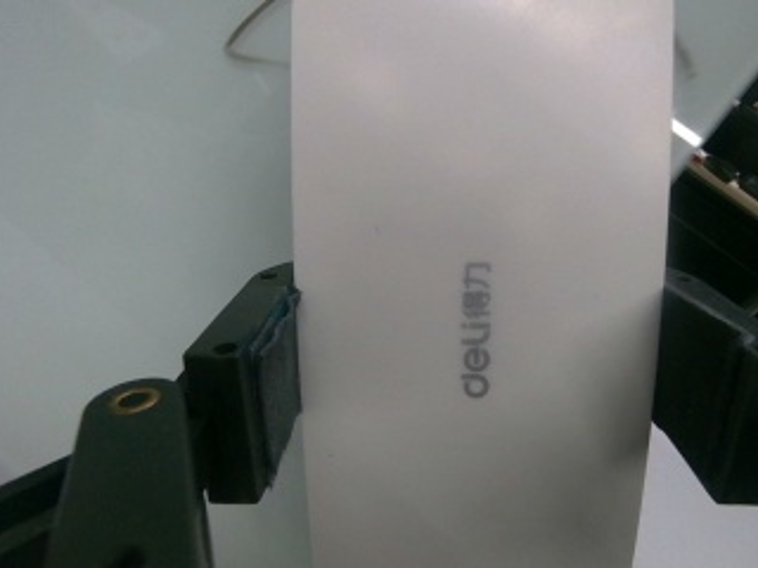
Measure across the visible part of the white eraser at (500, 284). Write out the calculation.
Actual span ≈ 6.2 cm
Opposite edges: (297, 284), (662, 284)
Span in the image = 662 - 297 = 365 px
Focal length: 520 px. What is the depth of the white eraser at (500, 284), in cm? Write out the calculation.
Distance = focal length * actual span / span in the image = 520 * 6.2 / 365 = 8.8 cm
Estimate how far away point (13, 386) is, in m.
0.15
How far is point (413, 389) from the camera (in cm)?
8.8
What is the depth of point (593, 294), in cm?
8.6
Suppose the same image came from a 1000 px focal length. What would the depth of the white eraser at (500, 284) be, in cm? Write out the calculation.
Distance = focal length * actual span / span in the image = 1000 * 6.2 / 365 = 17.0 cm
